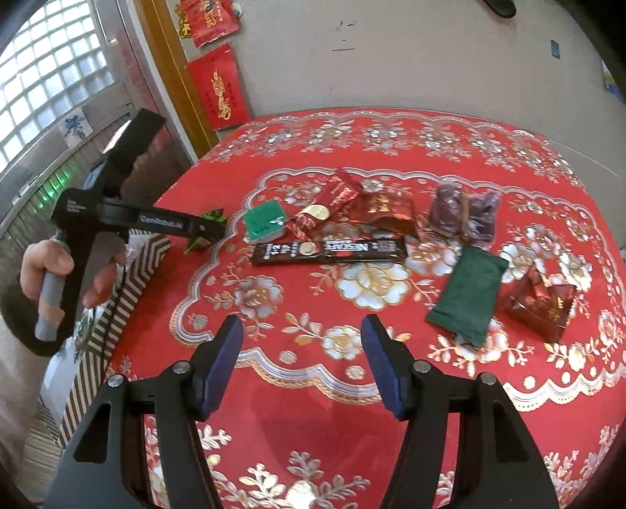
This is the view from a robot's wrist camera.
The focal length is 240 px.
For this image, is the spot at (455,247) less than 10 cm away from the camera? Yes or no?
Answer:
No
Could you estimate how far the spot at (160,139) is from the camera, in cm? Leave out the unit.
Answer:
56.8
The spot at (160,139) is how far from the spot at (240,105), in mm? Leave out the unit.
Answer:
260
